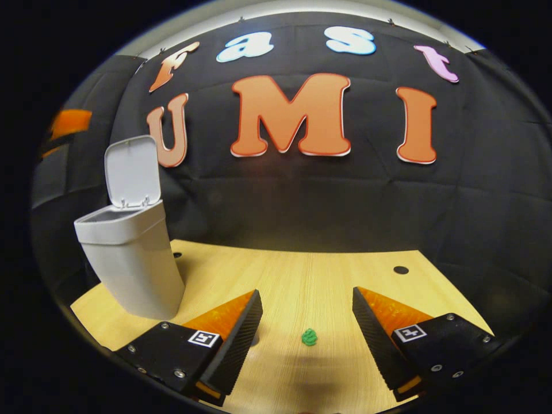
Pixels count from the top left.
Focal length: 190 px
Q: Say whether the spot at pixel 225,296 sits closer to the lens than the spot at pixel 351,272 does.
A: Yes
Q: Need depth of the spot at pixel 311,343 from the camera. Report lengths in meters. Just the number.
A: 0.255
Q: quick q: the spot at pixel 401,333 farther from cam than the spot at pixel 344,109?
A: No
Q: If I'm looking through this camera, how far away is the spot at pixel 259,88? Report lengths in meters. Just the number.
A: 0.480
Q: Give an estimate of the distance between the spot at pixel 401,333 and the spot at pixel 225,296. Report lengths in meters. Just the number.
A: 0.460
